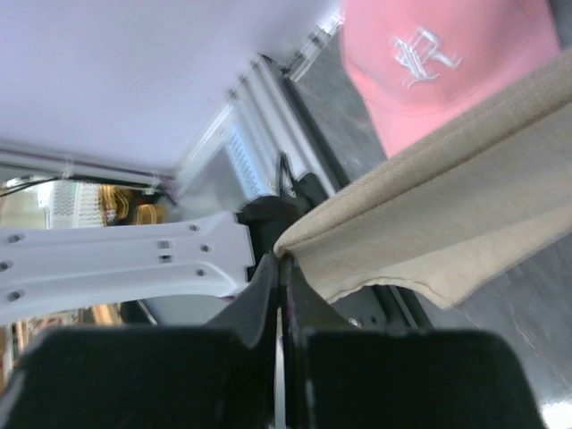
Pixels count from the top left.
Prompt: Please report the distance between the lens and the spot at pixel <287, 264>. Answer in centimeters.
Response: I'd estimate 13.4 centimeters.

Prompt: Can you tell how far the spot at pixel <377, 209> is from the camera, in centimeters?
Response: It's 14.6 centimeters away.

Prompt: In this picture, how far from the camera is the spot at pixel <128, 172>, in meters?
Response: Approximately 0.608 meters.

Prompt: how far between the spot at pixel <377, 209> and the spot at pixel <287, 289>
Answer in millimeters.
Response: The distance is about 60 millimeters.

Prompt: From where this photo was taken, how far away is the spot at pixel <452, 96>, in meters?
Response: I'd estimate 0.281 meters.

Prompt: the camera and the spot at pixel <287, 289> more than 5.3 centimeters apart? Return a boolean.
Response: true

